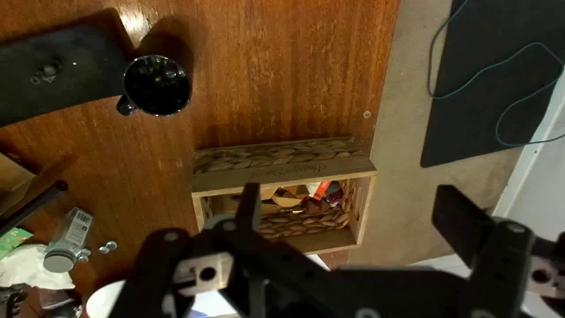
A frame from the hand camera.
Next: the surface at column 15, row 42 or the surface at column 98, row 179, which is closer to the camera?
The surface at column 15, row 42 is closer to the camera.
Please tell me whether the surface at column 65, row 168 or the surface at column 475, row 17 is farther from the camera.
That's the surface at column 475, row 17.
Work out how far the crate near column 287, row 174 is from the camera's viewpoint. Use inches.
The camera is 21.4 inches from the crate near column 287, row 174.
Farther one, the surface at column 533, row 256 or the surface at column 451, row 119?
The farther one is the surface at column 451, row 119.
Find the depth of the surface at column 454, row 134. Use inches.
Somewhere near 72.8 inches.
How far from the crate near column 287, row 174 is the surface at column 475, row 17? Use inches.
About 54.8 inches apart.
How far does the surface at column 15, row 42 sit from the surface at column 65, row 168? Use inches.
I'd say 8.5 inches.
